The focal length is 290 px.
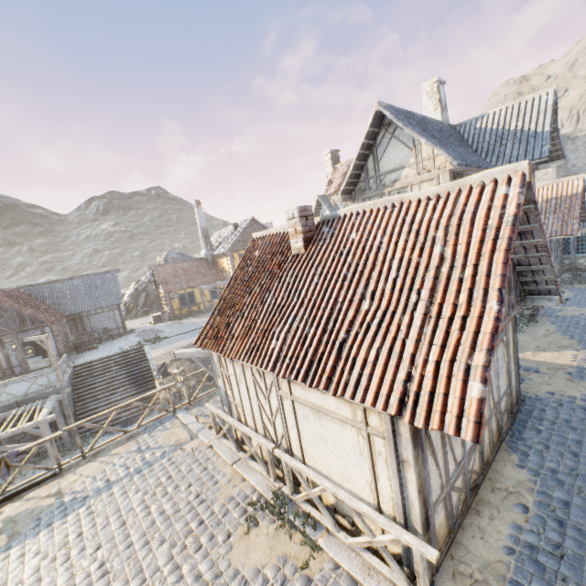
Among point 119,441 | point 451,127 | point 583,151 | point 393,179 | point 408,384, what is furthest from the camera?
point 583,151

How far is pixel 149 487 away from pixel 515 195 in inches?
398

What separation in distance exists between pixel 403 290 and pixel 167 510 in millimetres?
7180

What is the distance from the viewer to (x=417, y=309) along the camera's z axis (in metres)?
4.61

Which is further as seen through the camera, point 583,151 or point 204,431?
point 583,151

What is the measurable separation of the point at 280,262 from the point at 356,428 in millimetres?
4784

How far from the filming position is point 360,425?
15.3ft

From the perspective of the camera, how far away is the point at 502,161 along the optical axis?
12641 millimetres

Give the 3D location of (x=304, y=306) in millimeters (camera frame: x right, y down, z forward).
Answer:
(252, 293, 6457)

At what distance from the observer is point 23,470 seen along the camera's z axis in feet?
48.9

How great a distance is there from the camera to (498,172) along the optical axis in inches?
192

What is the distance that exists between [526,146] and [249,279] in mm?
12890

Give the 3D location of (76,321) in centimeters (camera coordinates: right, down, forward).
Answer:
(-1915, 255, 2591)

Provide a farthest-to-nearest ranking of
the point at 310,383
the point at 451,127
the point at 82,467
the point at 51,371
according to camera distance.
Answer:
the point at 51,371 > the point at 451,127 > the point at 82,467 > the point at 310,383

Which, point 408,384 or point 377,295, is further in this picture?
point 377,295

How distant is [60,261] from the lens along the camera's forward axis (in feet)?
261

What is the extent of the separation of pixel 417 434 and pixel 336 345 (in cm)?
183

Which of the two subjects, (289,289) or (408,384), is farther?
(289,289)

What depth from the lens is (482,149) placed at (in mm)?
13727

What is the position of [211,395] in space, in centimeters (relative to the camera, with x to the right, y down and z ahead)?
(-334, 421, 1208)

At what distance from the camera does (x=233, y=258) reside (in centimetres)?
3012

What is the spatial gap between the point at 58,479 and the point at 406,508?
9.73 m

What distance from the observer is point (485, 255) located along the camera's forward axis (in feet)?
14.1
